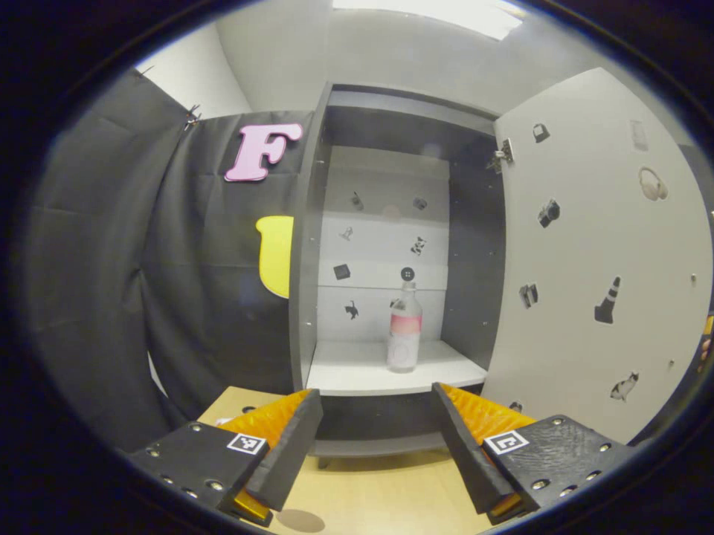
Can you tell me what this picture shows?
A gripper with two dark and orange fingers faces an open grey cabinet holding a bottle, with small stickers on its back panel and open door and black fabric hanging to the left.

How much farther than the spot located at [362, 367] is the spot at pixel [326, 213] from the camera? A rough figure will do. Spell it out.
Sixteen centimetres

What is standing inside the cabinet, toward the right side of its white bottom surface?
It is a clear bottle with a pink and white label.

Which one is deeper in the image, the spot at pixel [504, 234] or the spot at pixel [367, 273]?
The spot at pixel [367, 273]

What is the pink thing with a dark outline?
It is a cutout of the letter F.

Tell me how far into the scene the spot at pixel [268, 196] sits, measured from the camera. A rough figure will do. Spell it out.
Eighty-one centimetres

